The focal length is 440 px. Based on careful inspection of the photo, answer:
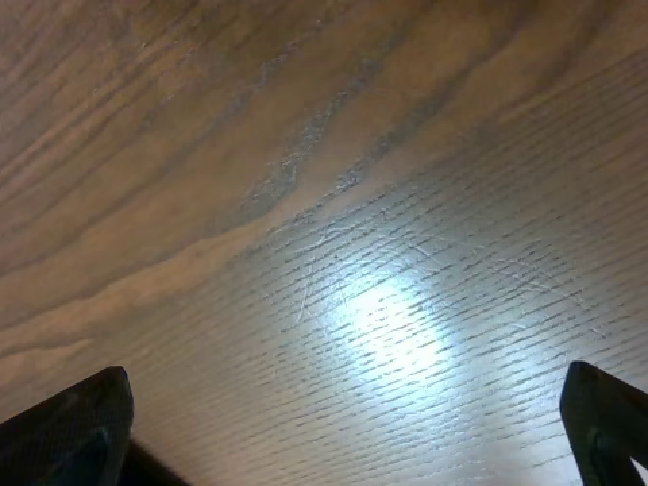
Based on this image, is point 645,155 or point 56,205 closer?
point 645,155

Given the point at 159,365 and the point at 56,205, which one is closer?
the point at 56,205

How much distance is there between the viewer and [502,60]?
14.6 cm

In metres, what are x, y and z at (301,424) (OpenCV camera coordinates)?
(-0.011, 0.094, 0.227)

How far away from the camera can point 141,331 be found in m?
0.220

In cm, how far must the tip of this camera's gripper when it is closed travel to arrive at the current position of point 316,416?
13.9

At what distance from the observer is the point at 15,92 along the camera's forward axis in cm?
18.1

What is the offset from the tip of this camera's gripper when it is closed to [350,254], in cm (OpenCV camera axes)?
(0.7, -3.0, 8.9)

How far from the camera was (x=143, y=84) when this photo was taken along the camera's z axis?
6.72 inches

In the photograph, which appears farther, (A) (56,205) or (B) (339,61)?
(A) (56,205)

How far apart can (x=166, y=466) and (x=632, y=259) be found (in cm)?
26.2

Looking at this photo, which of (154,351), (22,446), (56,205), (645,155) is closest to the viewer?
(22,446)

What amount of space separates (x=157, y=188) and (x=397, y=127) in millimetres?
103

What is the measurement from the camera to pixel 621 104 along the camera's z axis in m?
0.145

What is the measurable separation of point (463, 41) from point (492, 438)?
0.590 ft

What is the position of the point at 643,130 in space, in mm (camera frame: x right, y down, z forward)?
(111, -39, 146)

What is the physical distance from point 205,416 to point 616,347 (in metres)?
0.201

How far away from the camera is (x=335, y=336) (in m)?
0.202

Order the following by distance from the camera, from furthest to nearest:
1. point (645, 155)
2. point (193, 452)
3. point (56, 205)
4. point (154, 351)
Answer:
point (193, 452)
point (154, 351)
point (56, 205)
point (645, 155)

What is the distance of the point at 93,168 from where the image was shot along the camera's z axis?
0.189 metres

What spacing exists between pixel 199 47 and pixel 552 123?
131mm

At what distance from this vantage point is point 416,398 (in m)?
0.208

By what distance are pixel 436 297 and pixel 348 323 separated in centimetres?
4.1

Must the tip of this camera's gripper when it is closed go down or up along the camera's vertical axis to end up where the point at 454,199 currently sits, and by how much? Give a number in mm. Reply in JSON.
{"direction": "up", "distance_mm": 51}

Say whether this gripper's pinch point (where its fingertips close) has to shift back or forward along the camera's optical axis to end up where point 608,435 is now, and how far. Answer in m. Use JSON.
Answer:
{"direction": "back", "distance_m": 0.020}

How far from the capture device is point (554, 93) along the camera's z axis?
147 mm

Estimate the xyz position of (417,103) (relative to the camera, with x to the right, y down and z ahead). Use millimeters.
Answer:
(34, -50, 156)
